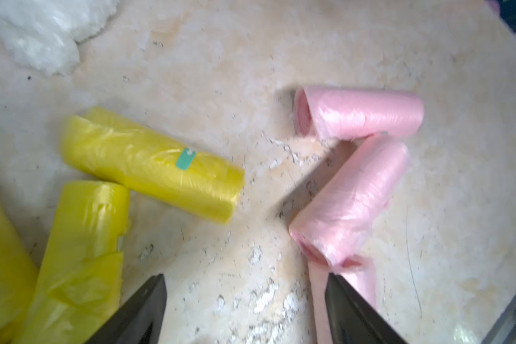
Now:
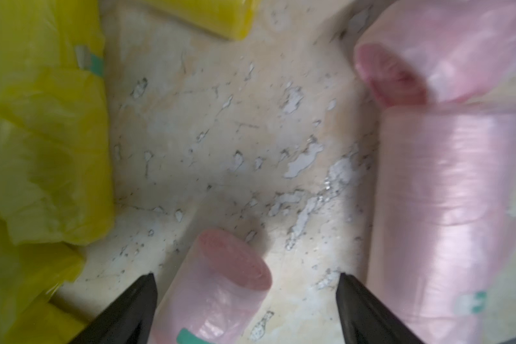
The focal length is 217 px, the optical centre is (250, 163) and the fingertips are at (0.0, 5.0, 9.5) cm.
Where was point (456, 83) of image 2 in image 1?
[337, 256]
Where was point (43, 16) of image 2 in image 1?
[106, 224]
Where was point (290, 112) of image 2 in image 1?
[255, 263]
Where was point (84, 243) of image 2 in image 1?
out of view
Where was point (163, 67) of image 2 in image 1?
[167, 236]
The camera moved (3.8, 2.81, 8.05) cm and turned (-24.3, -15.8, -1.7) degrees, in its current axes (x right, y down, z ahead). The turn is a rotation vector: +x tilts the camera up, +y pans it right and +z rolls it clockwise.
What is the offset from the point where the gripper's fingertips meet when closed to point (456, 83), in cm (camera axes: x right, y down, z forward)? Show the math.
Match in image 1: (337, 256)
Lens distortion: small, but non-square pixels can throw off triangulation
Depth: about 8.3 cm
Right of the camera: about 8.0 cm
Down from the camera: about -2.9 cm
Offset = (right, down, depth) - fingertips = (8.0, -2.9, 8.3) - (0.0, 5.0, 9.5) = (8.0, -7.9, -1.2) cm
Between the fingers? no
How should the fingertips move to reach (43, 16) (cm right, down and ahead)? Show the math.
Match in image 1: (106, 224)
Lens distortion: small
Without the rotation = (106, 224) rotated by (24.3, 15.8, 1.7) degrees = (183, 125)
Parallax in x = 183 - 43 = 140 px
Pixels from centre = 183 - 250 = -67 px
Depth = (focal length * move right - pixels from centre * move ahead) / parallax = (217 * 3.8 - (-67) * 8.05) / 140 = (824.6 - (-539.35)) / 140 = 1363.95 / 140 = 9.7 cm
Right of the camera: about -9.3 cm
Down from the camera: about -6.2 cm
Offset = (right, down, depth) - fingertips = (-9.3, -6.2, 9.7) - (0.0, 5.0, 9.5) = (-9.3, -11.2, 0.2) cm
Between the fingers? no
